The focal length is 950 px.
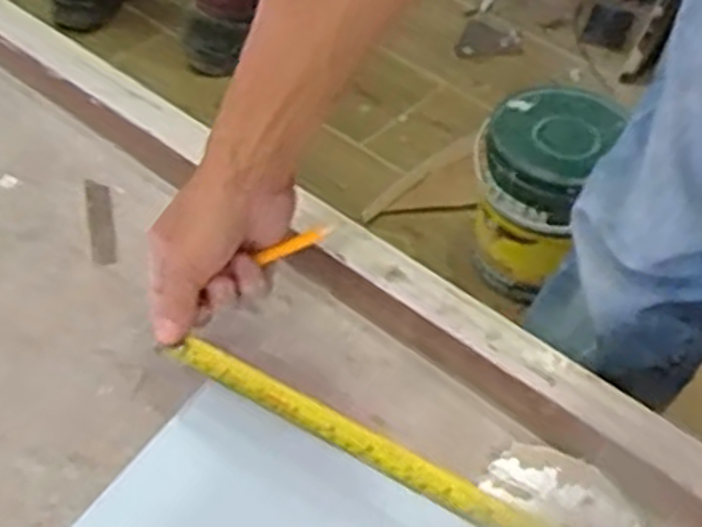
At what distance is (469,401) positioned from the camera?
2.041 feet

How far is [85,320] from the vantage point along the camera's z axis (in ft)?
2.19

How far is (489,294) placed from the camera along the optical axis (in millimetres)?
1227

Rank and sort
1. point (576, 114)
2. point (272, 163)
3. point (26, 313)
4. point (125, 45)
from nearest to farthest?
1. point (272, 163)
2. point (26, 313)
3. point (576, 114)
4. point (125, 45)

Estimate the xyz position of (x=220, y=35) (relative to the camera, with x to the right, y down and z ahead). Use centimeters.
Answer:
(-17.4, -30.5, 128.8)

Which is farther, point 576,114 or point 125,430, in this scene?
point 576,114

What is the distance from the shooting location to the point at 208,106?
1.32 metres

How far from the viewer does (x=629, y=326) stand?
647 millimetres

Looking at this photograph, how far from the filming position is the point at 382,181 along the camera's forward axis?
1.26 meters

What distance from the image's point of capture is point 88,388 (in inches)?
24.46

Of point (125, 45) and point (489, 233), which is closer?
point (489, 233)

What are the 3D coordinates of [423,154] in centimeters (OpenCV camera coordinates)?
(10.0, -15.0, 130.4)

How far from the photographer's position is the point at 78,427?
0.60 meters

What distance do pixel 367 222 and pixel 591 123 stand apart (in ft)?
1.04

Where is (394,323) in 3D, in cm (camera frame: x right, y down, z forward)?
(2.9, 4.0, 63.5)

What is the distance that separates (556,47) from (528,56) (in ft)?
0.18

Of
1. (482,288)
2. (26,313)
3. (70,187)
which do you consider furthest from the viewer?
(482,288)

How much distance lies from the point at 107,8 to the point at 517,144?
805 mm

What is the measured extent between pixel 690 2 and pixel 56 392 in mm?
456

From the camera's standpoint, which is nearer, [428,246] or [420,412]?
[420,412]

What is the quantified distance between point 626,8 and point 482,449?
3.943 feet

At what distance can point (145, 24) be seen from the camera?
4.931ft

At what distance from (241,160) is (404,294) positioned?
0.522 feet
